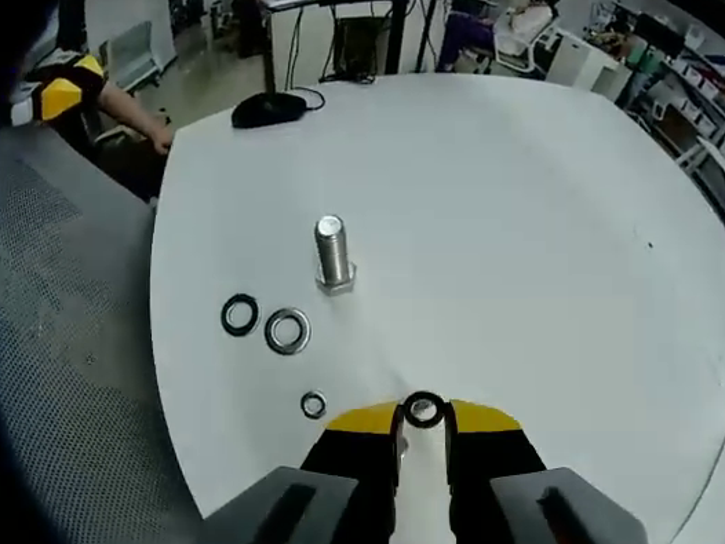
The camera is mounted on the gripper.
What is the distance between the camera and pixel (616, 267)? Measure in cm. No need to be exact. Write numbers in words. twenty-four centimetres
how much further is pixel (411, 194) than pixel (200, 346) from the cam
Measure in cm. No need to be exact. Write numbers in words. eight centimetres
Distance of pixel (298, 300) from camera < 10 centimetres? no
